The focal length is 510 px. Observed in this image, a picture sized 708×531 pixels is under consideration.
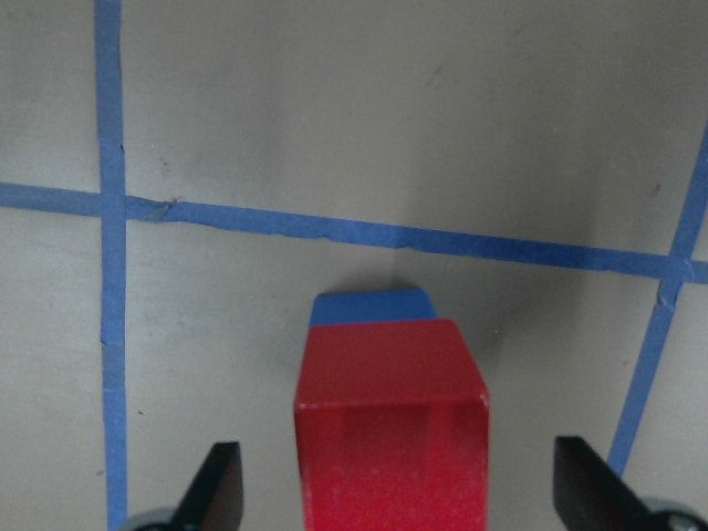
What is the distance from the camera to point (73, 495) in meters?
0.249

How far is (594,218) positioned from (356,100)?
0.109m

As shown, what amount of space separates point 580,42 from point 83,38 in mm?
186

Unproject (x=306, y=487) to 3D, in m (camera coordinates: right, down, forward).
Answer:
(-0.013, 0.058, 0.134)

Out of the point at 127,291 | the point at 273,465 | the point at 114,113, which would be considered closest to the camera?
the point at 114,113

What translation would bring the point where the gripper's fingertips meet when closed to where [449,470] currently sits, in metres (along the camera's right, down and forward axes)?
(0.012, -0.005, -0.027)

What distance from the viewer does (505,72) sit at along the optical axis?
196 mm

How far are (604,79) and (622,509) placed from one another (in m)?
0.156

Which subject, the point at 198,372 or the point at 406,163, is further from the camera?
the point at 198,372

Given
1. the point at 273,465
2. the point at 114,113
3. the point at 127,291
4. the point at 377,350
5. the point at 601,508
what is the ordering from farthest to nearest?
1. the point at 273,465
2. the point at 127,291
3. the point at 114,113
4. the point at 377,350
5. the point at 601,508

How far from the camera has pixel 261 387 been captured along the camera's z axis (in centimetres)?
23.3

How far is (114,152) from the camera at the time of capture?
20.3 cm

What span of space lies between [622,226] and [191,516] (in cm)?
19.1

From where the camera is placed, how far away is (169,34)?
19.1 cm

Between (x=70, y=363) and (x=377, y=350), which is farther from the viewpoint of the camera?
(x=70, y=363)

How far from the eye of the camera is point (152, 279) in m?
0.218

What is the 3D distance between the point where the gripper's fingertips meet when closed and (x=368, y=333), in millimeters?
37

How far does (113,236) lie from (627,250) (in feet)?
0.704

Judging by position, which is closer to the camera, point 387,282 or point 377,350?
point 377,350

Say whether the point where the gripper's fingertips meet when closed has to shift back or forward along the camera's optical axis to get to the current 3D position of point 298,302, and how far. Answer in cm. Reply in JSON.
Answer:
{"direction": "forward", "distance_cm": 6.1}

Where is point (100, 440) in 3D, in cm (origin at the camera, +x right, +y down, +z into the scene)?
(-12.0, 8.2, 24.0)

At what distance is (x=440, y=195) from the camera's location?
0.209 meters

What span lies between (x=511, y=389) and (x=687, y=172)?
11.7 cm

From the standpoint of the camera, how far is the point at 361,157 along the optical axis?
0.205m

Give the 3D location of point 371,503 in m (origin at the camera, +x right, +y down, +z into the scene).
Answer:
(0.004, 0.063, 0.135)

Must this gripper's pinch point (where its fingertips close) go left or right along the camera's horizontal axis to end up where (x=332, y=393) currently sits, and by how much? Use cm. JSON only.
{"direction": "left", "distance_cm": 1.8}

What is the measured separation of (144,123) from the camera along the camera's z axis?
7.88 inches
